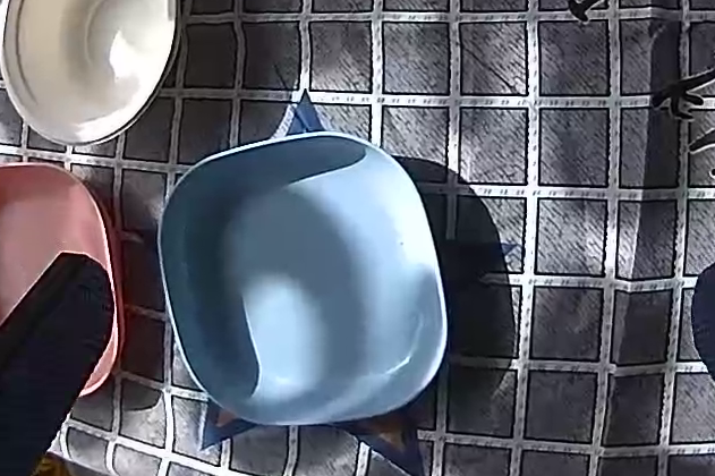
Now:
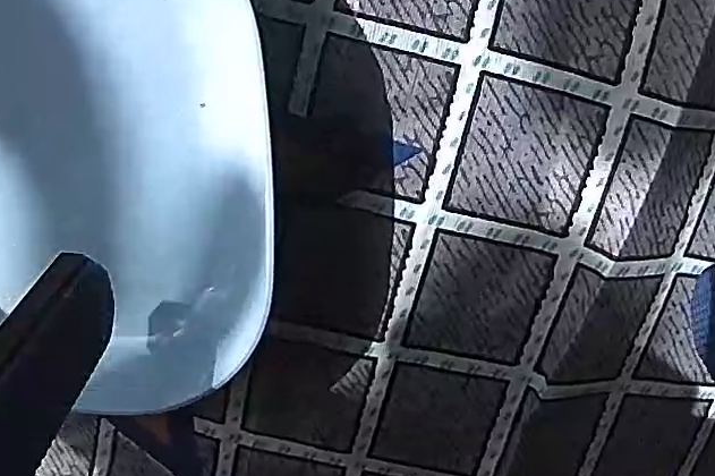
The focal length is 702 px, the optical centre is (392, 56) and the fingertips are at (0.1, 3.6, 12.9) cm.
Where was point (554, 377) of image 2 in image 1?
[619, 362]
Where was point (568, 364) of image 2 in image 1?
[624, 352]
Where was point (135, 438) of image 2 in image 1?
[382, 451]
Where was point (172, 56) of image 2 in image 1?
[383, 222]
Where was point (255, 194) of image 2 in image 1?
[433, 285]
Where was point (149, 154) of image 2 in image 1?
[377, 275]
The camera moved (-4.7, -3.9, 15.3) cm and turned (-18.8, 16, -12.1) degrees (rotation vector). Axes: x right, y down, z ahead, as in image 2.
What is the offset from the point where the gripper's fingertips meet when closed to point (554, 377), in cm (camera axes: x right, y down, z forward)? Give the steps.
Match in image 1: (619, 362)
Lens distortion: too large to triangulate
Estimated depth ≈ 17.3 cm
Right of the camera ≈ 4.4 cm
Down from the camera ≈ 8.7 cm
From the fingertips = (right, down, depth) − fingertips = (4.4, 8.7, 17.3) − (0.1, 3.6, 12.9) = (4.3, 5.1, 4.4) cm
Is that point where the fingertips would close? no
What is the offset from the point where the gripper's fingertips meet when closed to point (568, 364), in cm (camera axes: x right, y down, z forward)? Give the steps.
Match in image 1: (624, 352)
Lens distortion: too large to triangulate
Estimated depth ≈ 17.2 cm
Right of the camera ≈ 4.8 cm
Down from the camera ≈ 8.3 cm
From the fingertips = (right, down, depth) − fingertips = (4.8, 8.3, 17.2) − (0.1, 3.6, 12.9) = (4.7, 4.7, 4.3) cm
Is that point where the fingertips would close? no
